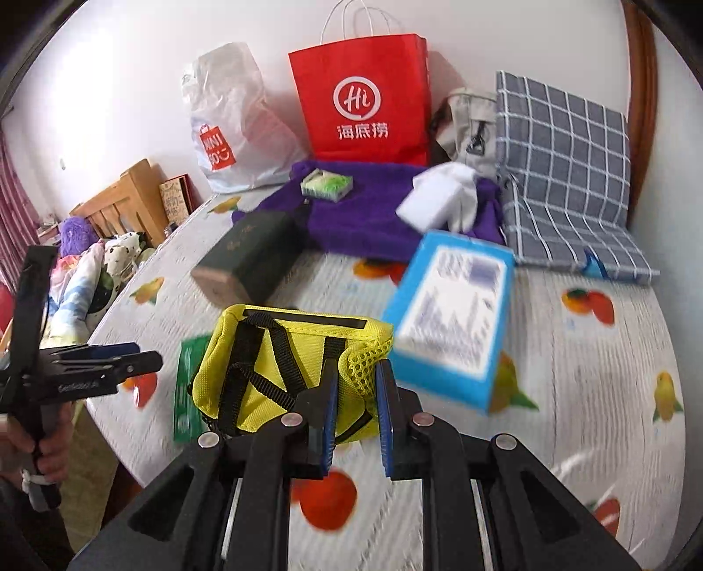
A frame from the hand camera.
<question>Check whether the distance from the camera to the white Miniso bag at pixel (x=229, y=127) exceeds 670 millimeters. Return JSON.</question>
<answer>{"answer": false}</answer>
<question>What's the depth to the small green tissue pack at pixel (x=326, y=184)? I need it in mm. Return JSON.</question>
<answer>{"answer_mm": 409}</answer>
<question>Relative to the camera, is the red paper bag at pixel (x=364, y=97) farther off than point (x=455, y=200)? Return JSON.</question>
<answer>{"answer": true}</answer>
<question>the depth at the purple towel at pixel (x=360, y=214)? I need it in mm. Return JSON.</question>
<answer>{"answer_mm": 381}</answer>
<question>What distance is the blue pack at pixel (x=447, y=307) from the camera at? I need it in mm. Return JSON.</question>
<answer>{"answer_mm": 187}</answer>
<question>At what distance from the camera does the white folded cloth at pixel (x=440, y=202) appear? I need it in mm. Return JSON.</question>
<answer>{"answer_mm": 296}</answer>
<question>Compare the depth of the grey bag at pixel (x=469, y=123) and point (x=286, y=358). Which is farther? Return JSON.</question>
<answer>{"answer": "grey bag at pixel (x=469, y=123)"}</answer>
